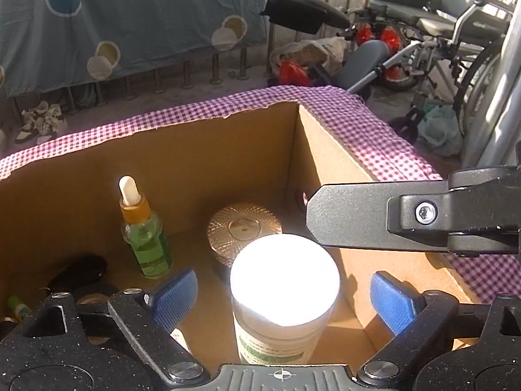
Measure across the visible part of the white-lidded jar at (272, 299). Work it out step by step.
Actual size ≈ 4.6 cm
Edges: (231, 299), (337, 299)
Size in the image = 337 − 231 = 106 px
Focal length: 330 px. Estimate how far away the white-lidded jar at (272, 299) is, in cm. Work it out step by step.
Distance = focal length × actual size / size in the image = 330 × 4.6 / 106 = 14.3 cm
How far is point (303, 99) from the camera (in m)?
0.463
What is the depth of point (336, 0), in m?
1.448
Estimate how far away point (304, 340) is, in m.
0.139
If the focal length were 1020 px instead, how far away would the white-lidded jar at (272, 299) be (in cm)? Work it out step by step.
Distance = focal length × actual size / size in the image = 1020 × 4.6 / 106 = 44.3 cm
